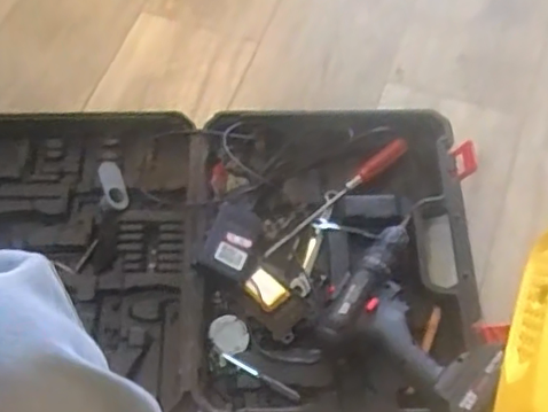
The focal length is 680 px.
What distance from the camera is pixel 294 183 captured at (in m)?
0.89

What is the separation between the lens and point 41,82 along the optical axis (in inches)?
38.73

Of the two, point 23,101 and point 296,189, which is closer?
point 296,189

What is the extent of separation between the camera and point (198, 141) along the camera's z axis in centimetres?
89.9

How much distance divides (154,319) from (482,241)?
1.382ft

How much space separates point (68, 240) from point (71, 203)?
2.37 inches

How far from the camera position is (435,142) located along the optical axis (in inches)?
35.39

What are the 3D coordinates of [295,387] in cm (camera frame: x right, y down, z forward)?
(2.3, 20.6, 76.4)

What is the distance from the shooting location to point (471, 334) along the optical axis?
30.69 inches

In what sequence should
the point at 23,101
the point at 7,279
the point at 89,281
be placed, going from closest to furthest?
the point at 7,279 < the point at 89,281 < the point at 23,101

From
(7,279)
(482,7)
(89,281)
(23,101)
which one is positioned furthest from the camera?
(482,7)

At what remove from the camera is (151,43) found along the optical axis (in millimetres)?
1023

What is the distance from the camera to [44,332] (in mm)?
295

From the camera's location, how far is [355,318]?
0.75m

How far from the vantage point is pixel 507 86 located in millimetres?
1017

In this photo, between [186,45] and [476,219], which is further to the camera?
[186,45]

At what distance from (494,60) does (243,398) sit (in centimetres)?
62.1

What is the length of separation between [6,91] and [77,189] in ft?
0.69

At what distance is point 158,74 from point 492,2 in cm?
51.9

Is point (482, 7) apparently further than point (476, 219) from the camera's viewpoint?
Yes

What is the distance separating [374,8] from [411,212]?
0.39m

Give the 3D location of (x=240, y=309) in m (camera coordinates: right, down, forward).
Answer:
(-0.041, 0.123, 0.801)

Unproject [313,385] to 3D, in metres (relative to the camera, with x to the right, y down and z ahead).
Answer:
(0.044, 0.203, 0.766)
